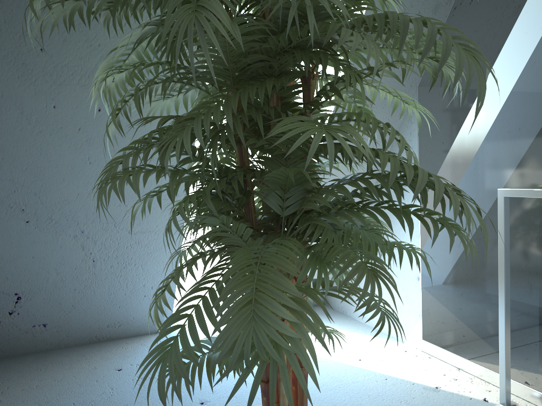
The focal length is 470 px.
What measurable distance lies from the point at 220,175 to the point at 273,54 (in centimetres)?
29

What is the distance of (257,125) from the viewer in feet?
3.70

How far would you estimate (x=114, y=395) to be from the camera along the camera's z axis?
2077mm

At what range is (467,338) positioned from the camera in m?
2.16

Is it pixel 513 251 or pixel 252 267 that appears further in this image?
pixel 513 251

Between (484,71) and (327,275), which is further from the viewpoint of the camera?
(484,71)

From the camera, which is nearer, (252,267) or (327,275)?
(252,267)

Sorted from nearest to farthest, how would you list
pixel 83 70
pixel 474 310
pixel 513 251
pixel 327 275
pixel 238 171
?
pixel 327 275, pixel 238 171, pixel 83 70, pixel 513 251, pixel 474 310

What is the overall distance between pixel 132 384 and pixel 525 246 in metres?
1.81

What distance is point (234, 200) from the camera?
1102mm

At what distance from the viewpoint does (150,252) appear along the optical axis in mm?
2454

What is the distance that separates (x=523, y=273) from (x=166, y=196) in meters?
1.59

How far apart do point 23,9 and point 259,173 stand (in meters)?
1.11

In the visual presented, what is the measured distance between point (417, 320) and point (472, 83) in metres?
1.22

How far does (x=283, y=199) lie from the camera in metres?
1.06

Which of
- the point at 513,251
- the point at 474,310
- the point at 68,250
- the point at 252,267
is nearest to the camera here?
the point at 252,267

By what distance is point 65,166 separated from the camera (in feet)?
6.46

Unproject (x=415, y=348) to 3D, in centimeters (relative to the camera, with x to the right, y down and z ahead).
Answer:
(76, 77, 248)

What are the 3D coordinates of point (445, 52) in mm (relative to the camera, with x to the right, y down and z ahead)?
(279, -240, 749)

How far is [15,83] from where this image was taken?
169 cm

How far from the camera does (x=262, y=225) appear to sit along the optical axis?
3.62 feet

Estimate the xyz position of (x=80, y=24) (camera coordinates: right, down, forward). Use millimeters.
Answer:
(-664, -626, 1639)

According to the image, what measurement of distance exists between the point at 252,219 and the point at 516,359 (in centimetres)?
145
